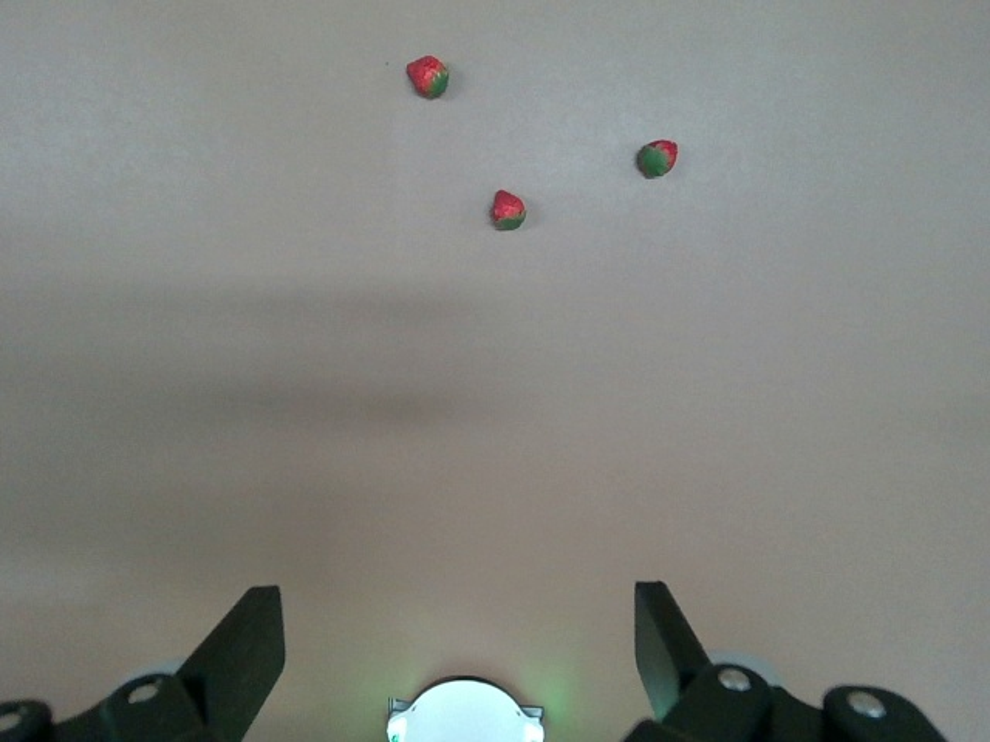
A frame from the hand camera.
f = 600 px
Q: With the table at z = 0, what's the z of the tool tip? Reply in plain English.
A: The fingertips are 17.8 inches off the table.
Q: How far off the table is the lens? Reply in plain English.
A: The lens's height over the table is 23.4 inches.
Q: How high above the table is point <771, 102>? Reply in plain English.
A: Measured up from the table, point <771, 102> is at 0.0 inches.
